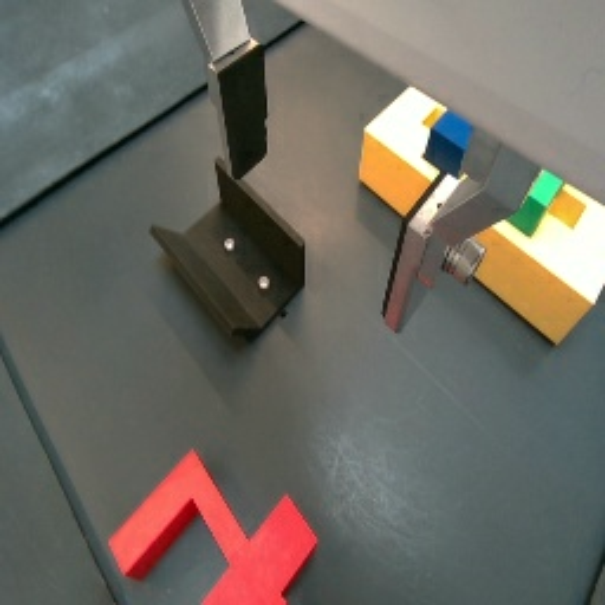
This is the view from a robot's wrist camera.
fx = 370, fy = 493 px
From the camera's point of view, how much farther is the fixture at <232, 265> than the surface at <350, 521> (centimeters)? Number only.
=> 9.2
From the camera's point of view, how much farther is the surface at <225, 209> than the surface at <173, 244> (centimeters)? Number only.
=> 5.4
From the camera's point of view, how much farther is the surface at <38, 367> than the surface at <417, 495> (centimeters)? Number only.
=> 4.6
From the camera's point of view, how much farther is the surface at <15, 93> than the surface at <476, 360> (centimeters)? Number only.
=> 6.2
What distance is there between the surface at <173, 244> and the fixture at <232, 265> (centimeters)? Number only.
=> 5.7
